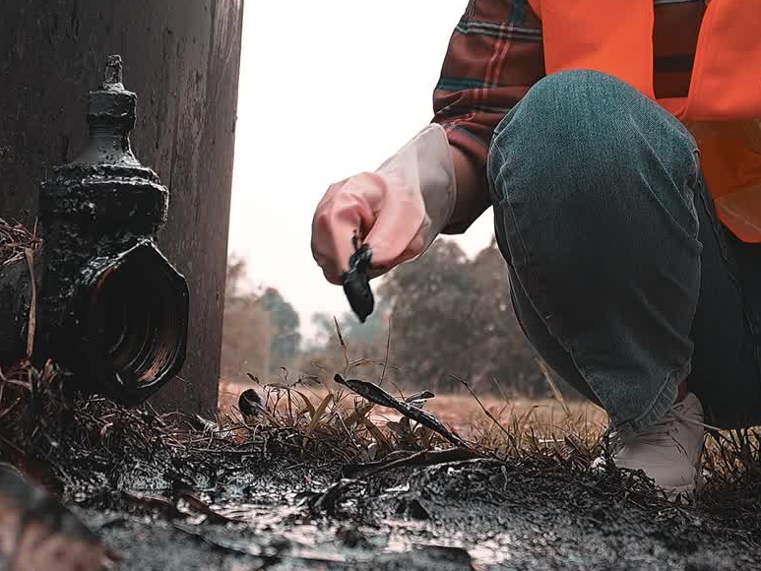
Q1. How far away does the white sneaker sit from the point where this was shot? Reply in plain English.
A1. Close to 1.24 meters.

